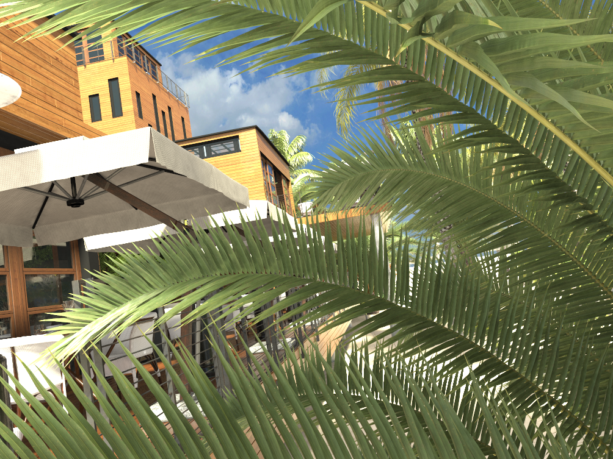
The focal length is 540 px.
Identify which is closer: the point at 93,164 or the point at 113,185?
the point at 93,164

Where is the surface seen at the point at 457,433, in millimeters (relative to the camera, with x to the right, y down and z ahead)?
(302, 408, 1088)

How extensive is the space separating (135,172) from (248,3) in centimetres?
378

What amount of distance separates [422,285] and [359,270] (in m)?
0.21

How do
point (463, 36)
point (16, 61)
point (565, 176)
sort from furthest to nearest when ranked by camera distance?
point (16, 61)
point (565, 176)
point (463, 36)

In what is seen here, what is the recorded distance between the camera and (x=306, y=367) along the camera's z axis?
8.26ft

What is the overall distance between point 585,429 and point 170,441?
1170 mm

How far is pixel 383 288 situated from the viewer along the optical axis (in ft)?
5.74

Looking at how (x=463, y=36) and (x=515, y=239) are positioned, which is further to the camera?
(x=515, y=239)

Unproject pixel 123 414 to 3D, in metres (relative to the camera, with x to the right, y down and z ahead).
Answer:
(-0.31, 0.31, 0.92)

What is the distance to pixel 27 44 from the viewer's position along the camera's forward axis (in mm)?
6569

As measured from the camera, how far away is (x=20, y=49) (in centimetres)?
641

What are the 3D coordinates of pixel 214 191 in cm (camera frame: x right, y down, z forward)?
(-94, -39, 550)

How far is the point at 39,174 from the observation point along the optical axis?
3.22 meters

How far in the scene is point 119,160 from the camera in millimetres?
3168

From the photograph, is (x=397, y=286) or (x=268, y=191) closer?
(x=397, y=286)

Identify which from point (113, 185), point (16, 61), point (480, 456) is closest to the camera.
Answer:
point (480, 456)

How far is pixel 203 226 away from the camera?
658 centimetres

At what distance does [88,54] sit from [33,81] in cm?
2718

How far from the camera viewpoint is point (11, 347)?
3253mm

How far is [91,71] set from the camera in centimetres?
3079

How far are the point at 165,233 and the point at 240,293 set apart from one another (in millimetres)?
5097

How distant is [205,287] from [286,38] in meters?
0.87
